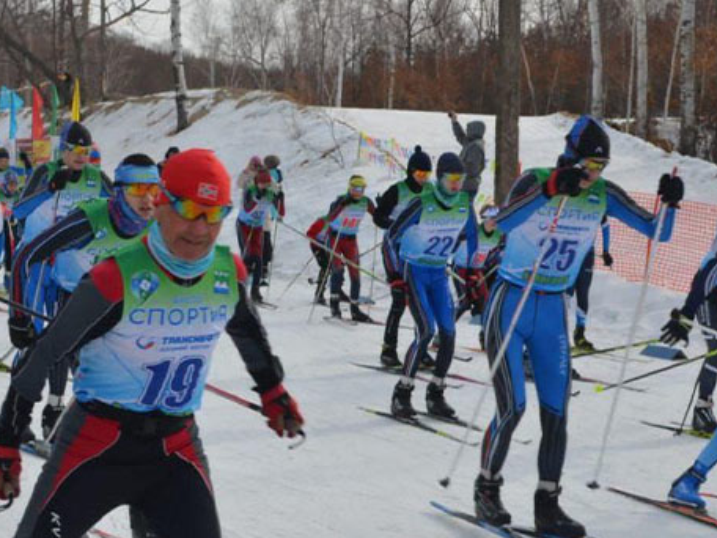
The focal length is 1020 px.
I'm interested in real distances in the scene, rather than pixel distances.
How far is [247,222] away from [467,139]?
17.5 feet

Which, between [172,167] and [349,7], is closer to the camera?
[172,167]

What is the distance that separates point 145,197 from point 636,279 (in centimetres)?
1077

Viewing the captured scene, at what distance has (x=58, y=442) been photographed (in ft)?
9.91

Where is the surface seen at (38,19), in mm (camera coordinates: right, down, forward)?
(-13778, -10715, 44092)

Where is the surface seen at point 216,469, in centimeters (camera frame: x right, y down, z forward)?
(-91, 129, 648)

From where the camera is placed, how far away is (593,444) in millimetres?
7442

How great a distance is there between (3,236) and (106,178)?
7847 millimetres

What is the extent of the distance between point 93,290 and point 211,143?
1045 inches

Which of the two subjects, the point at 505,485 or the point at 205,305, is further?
the point at 505,485

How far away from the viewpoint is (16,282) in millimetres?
5958

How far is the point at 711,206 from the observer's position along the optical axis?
62.5 ft

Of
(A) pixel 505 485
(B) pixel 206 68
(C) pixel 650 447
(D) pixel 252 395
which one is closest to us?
(A) pixel 505 485

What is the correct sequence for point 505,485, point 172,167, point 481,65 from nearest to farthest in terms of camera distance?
point 172,167, point 505,485, point 481,65

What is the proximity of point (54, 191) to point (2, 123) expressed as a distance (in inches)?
1189

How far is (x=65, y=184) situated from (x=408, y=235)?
2.91m

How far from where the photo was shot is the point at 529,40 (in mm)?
46211

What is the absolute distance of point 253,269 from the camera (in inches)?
589

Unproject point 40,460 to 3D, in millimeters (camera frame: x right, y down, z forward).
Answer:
(-2032, 1219, 6425)

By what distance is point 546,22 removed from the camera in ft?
151

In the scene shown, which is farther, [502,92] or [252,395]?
[502,92]

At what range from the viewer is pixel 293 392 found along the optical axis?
899 centimetres

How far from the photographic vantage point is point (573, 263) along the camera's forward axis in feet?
18.0
